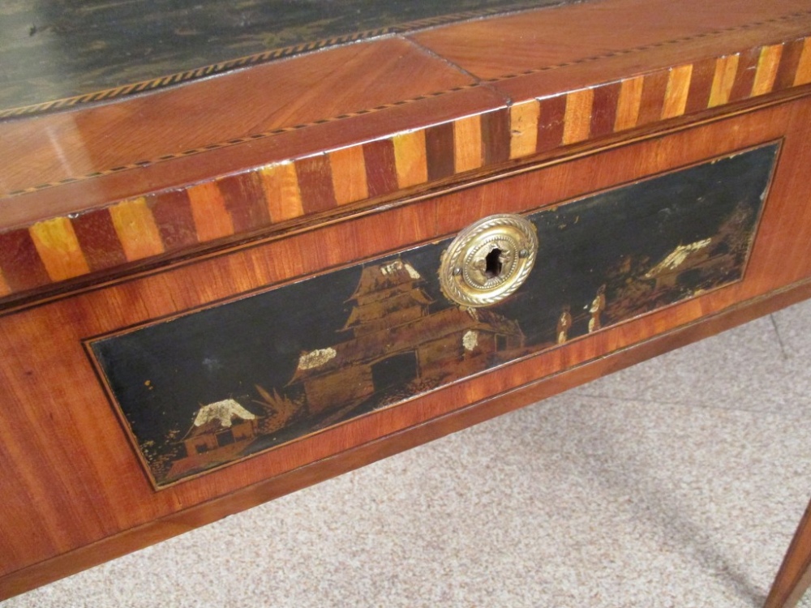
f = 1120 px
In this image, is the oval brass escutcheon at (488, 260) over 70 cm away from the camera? no
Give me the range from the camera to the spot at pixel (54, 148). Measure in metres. The camera is 0.421 m from the spot at pixel (54, 148).
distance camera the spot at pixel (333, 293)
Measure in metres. 0.424 m or so.
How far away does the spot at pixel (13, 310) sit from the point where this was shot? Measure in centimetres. It's about 38.4 cm away.
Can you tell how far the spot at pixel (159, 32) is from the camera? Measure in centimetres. That's 50.7 cm.
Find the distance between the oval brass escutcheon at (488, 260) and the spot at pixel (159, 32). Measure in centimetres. Looks like 18.8 cm.
